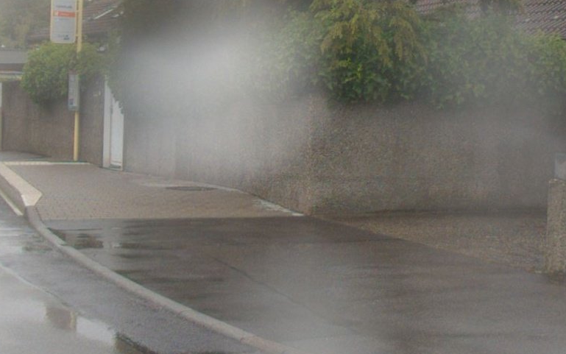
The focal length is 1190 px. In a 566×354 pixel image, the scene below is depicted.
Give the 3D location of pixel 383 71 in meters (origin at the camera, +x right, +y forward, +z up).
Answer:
(1.26, 14.94, 1.27)

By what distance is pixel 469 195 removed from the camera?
15.9 m

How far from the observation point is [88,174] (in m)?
20.7

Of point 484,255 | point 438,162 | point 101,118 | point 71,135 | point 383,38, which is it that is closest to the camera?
point 484,255

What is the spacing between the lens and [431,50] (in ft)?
49.2

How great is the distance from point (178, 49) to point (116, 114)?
531 cm

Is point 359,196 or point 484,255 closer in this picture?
point 484,255

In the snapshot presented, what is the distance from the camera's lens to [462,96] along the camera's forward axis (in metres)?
15.3

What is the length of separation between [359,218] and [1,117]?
19067mm

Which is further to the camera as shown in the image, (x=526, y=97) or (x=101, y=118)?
(x=101, y=118)

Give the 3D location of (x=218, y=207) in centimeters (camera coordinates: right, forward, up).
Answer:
(-84, 1549, -38)

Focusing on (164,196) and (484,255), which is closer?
(484,255)

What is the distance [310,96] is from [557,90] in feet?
11.5

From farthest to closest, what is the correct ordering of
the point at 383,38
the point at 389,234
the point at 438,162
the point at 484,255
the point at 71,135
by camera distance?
the point at 71,135
the point at 438,162
the point at 383,38
the point at 389,234
the point at 484,255

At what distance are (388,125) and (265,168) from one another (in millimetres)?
1991

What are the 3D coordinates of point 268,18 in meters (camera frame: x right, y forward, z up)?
(-0.20, 16.16, 2.07)

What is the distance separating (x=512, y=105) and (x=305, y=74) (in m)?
2.98

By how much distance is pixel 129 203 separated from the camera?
15.6 m

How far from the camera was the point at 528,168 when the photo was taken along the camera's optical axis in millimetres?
16104

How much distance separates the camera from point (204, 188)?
57.4ft

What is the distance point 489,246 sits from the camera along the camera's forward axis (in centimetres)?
1233

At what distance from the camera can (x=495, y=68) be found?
15.4 meters

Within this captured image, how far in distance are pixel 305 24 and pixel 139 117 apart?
6.95 m
